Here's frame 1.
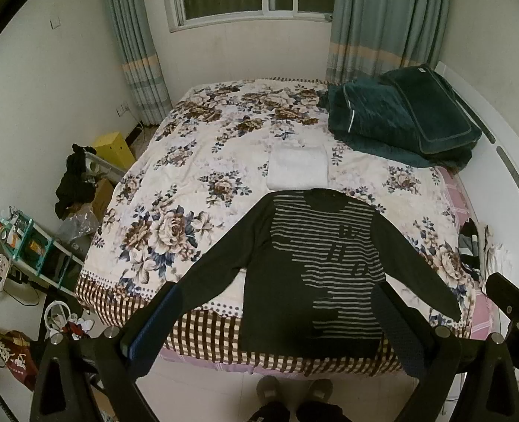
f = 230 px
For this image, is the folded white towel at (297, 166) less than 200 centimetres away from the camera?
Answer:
Yes.
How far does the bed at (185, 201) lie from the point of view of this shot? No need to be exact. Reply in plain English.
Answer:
It's about 89 centimetres away.
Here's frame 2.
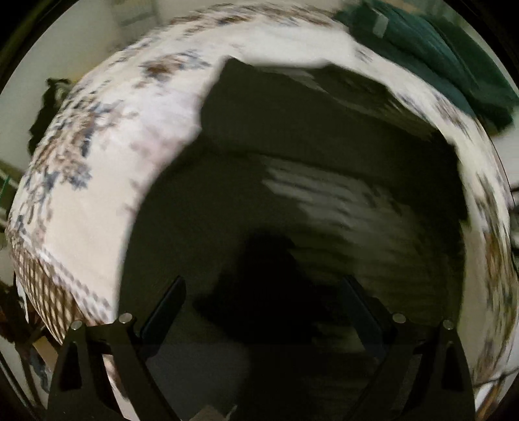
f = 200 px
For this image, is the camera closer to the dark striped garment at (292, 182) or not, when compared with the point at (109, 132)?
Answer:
Yes.
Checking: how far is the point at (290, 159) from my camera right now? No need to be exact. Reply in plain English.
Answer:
23 centimetres, roughly.
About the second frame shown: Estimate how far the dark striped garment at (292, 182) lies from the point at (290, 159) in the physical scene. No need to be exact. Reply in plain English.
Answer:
It comes to 3 centimetres.
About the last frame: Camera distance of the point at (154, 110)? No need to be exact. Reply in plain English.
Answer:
About 27 centimetres.
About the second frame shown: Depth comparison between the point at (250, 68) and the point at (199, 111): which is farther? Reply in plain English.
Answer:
The point at (250, 68), I'd say.
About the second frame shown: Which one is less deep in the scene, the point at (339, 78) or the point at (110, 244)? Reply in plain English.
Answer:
the point at (110, 244)
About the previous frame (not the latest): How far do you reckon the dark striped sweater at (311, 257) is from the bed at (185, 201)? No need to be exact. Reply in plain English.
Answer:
roughly 54 centimetres
